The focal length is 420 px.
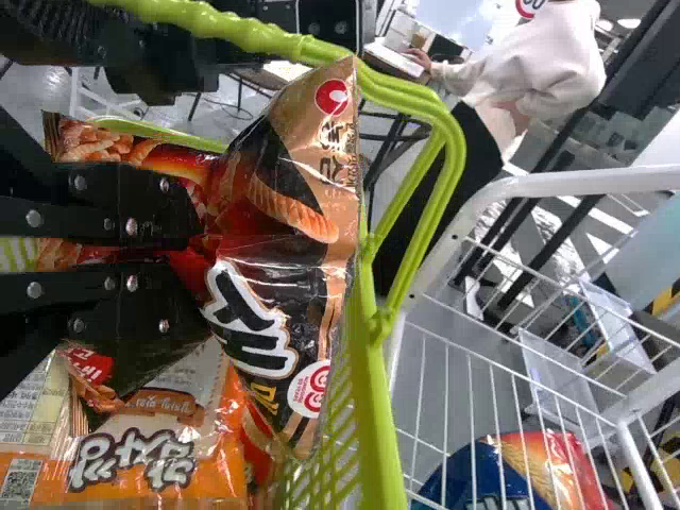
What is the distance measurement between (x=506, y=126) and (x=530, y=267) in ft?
3.540

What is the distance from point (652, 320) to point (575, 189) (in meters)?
1.160

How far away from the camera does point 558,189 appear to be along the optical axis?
322 millimetres

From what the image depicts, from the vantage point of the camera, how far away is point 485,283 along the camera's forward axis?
2565 millimetres

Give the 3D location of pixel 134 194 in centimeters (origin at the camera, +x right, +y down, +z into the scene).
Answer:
(-6.7, -1.8, 13.2)

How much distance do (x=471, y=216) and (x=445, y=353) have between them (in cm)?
169.9

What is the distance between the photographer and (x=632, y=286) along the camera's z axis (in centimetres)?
213.8

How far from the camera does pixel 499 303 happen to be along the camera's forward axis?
93.30 inches

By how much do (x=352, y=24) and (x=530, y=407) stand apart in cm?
184.7

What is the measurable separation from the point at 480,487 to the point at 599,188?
26.6 cm

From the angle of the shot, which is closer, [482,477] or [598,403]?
[482,477]

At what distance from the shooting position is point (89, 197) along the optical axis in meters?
0.114

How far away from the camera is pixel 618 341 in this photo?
1623mm

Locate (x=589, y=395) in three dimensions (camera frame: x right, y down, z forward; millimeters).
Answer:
(1173, 690, 1992)

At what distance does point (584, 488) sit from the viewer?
346 millimetres

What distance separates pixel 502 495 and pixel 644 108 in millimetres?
1987

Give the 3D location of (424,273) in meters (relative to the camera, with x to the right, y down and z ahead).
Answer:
(0.073, 0.019, 0.385)

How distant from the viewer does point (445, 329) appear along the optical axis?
206.8cm

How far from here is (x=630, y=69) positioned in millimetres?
1663
